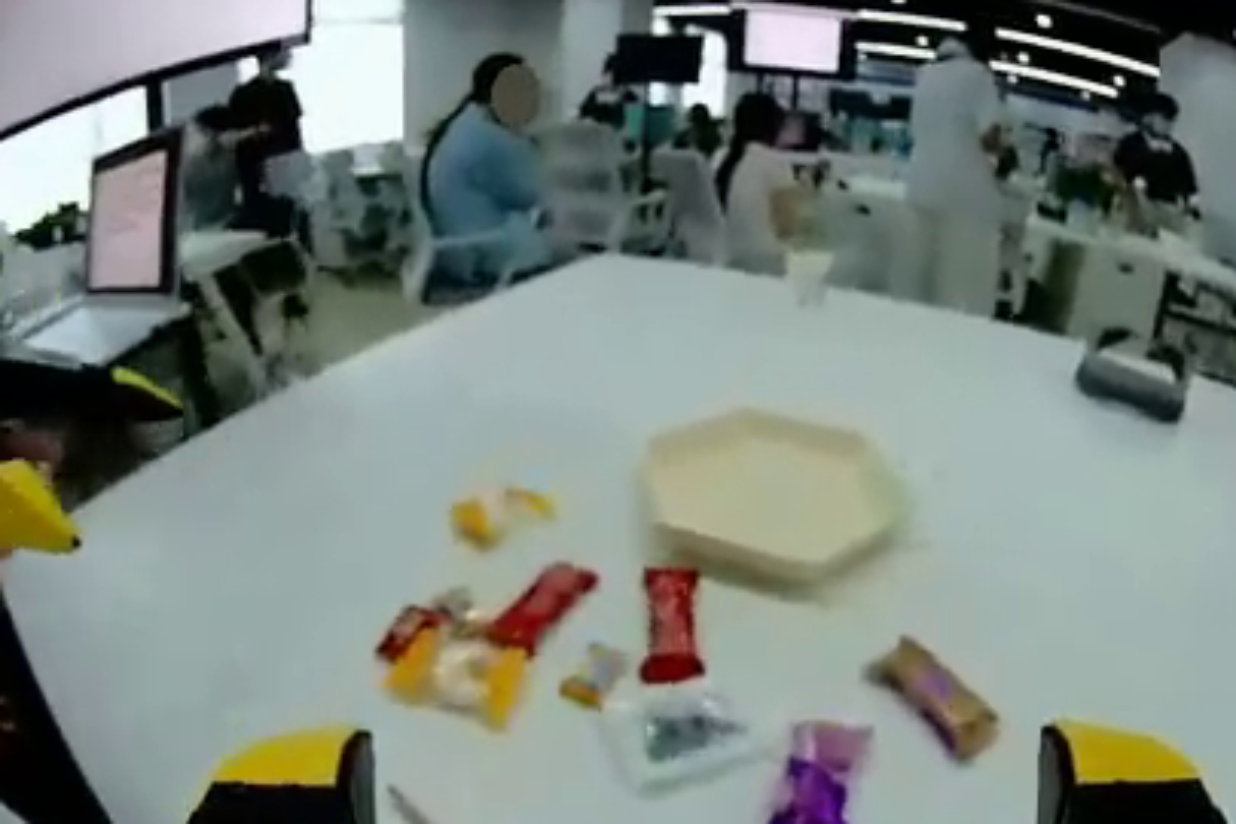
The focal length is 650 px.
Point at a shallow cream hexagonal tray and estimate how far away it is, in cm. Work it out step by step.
Location: (773, 498)
Endpoints: (642, 472), (898, 530)
Size in the image = √((898 − 642)² + (530 − 472)²) = 262 px
True size ≈ 20.3 cm
Depth = focal length × true size ÷ size in the image = 650 × 20.3 ÷ 262 = 50.4 cm
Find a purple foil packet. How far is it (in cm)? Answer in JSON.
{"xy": [810, 782], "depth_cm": 27.6}
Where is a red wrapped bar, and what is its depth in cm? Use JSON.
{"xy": [672, 624], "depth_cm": 37.6}
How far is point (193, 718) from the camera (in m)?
0.267
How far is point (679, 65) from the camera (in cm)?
347.5
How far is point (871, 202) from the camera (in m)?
2.609
